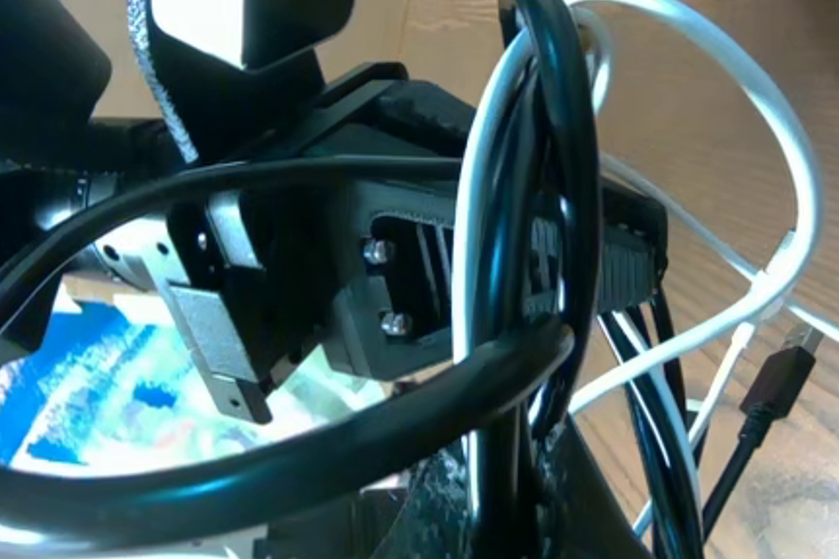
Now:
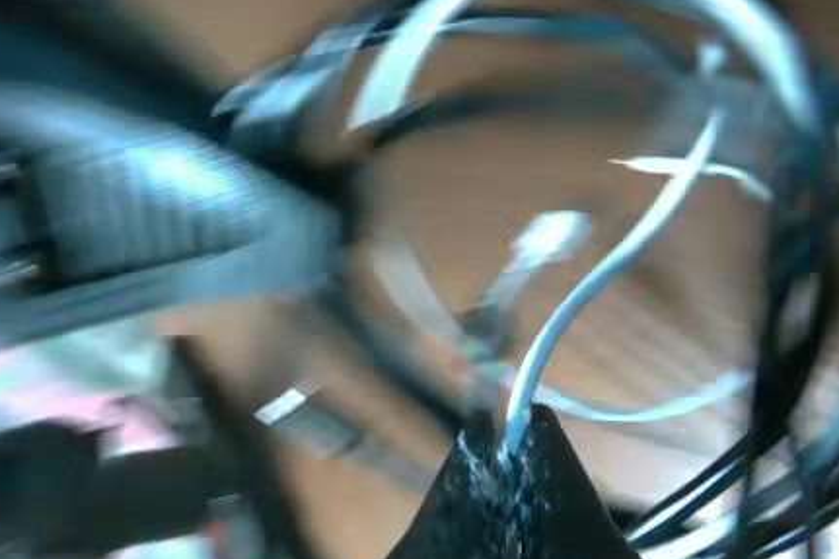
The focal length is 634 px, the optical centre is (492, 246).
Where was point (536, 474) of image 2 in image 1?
on the gripper
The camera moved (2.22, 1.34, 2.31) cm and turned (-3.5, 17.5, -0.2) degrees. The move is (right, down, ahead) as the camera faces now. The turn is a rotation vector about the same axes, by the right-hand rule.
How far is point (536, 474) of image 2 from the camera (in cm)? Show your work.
Same point in image 1: it moves with the camera, so can't triangulate
Depth by eye ≈ 7.8 cm
